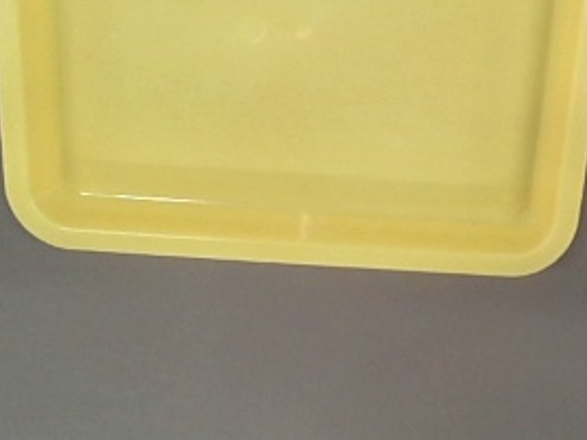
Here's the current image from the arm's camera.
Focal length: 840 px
closer: the yellow tray at [299, 14] or the spot at pixel [27, 406] - the yellow tray at [299, 14]
range to the spot at pixel [486, 24] - 46.6 cm
the spot at pixel [336, 402] depth - 56.1 cm
the spot at pixel [124, 276] observed depth - 54.6 cm
the spot at pixel [414, 131] distance to camera - 49.2 cm
lens-to-spot at pixel [131, 428] distance - 58.5 cm
